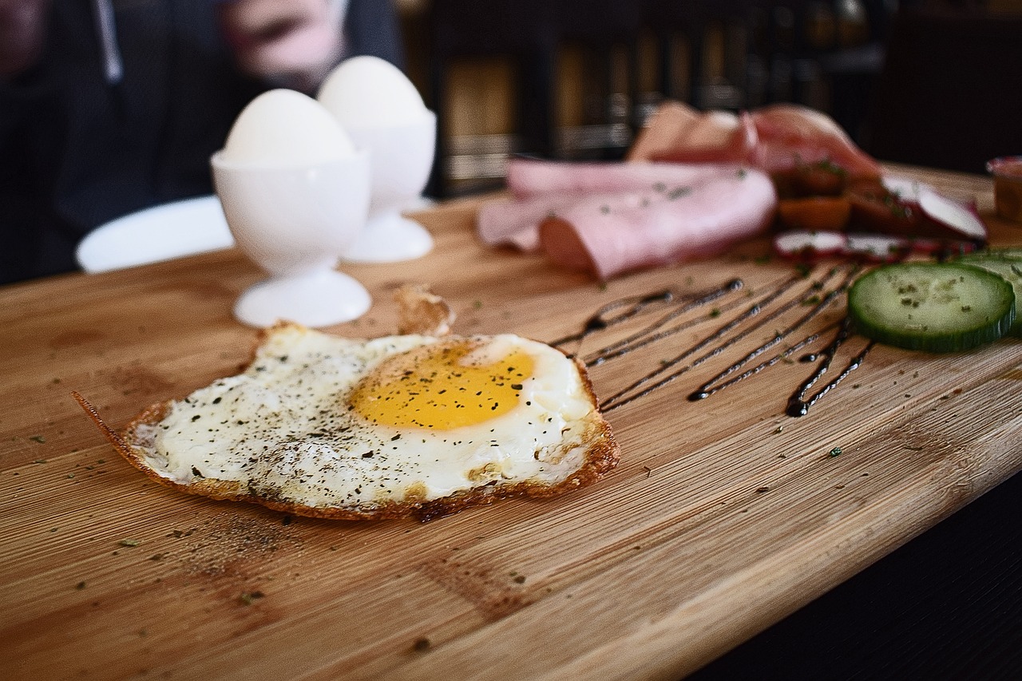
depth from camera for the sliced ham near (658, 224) 41.8 centimetres
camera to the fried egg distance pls 30.8 centimetres
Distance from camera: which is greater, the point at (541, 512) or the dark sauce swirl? the dark sauce swirl
